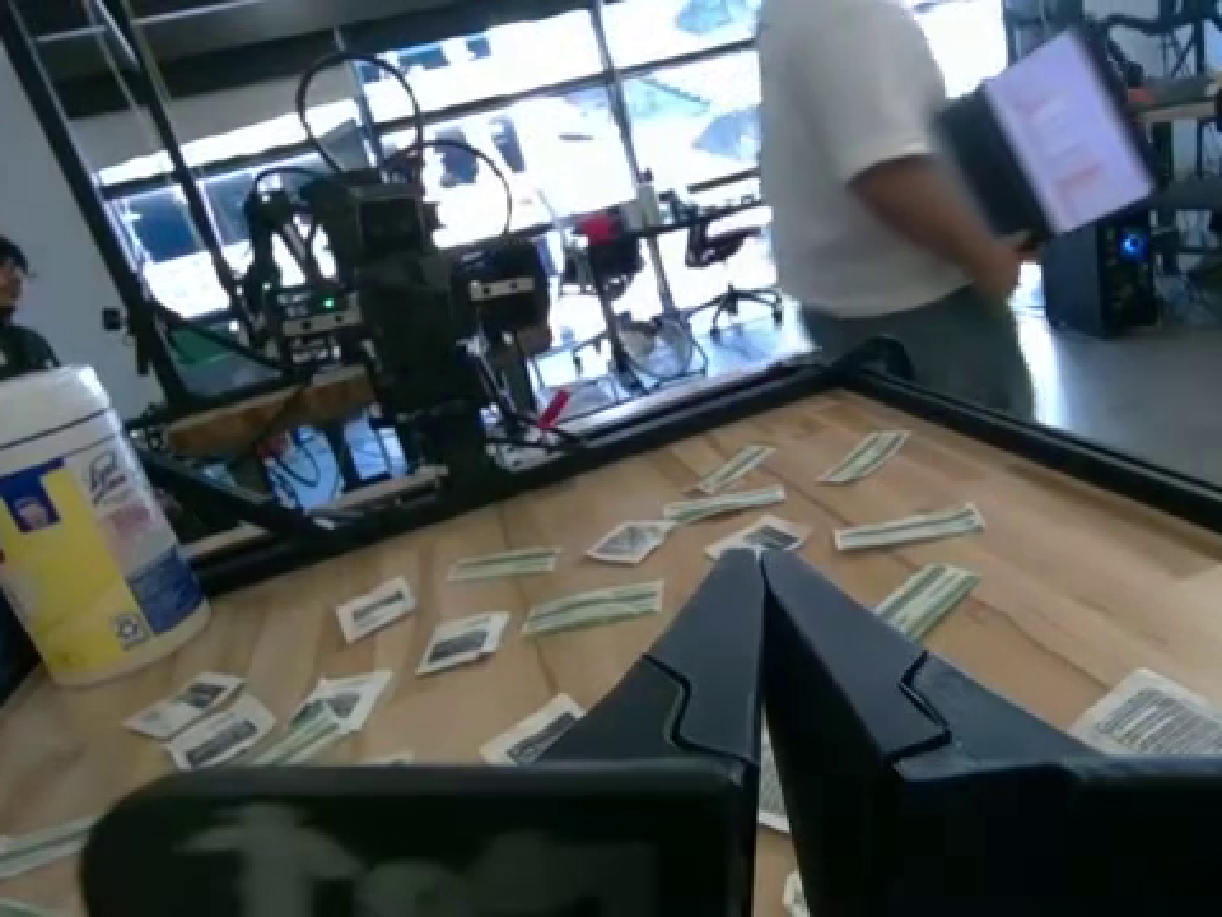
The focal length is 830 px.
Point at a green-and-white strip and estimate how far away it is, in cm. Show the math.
Position in the image: (602, 607)
Opposite edges: (528, 619), (661, 595)
Span in the image = sqrt((661 - 528)**2 + (619 - 595)**2) = 135 px
Physical span ~ 8.6 cm
Distance from the camera = focal length * physical span / span in the image = 830 * 8.6 / 135 = 52.9 cm
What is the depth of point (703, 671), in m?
0.072
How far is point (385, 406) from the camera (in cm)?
70.5
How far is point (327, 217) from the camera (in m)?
0.588
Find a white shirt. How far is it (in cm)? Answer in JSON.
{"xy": [843, 52], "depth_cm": 99.4}
